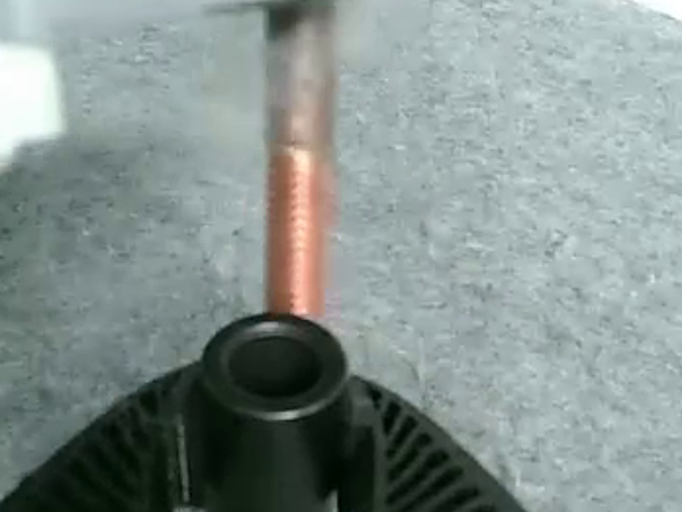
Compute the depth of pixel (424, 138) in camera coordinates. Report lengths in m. 0.326
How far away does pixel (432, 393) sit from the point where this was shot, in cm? 24.1
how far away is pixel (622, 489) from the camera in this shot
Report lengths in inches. 9.0
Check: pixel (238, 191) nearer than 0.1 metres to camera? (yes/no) no
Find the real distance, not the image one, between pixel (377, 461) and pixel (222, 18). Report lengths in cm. 29.0
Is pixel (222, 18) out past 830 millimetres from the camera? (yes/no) no
